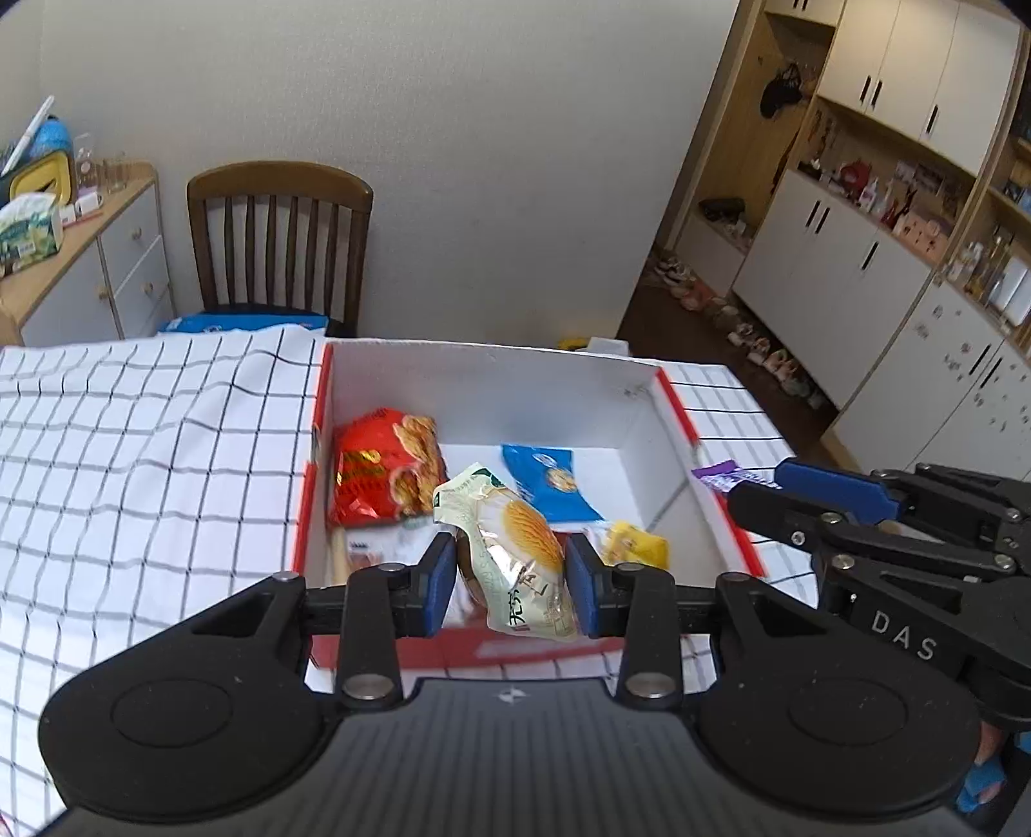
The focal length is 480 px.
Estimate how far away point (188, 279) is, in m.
0.974
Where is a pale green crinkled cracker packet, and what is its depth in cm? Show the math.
Location: (513, 547)
Edges: (473, 576), (553, 535)
Apparent size = √((553 − 473)² + (576 − 535)²) = 90 px
Physical size ≈ 2.9 cm
Distance from the camera = focal length × physical size / apparent size = 480 × 2.9 / 90 = 15.5 cm
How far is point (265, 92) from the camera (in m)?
0.725
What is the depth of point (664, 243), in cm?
296.0
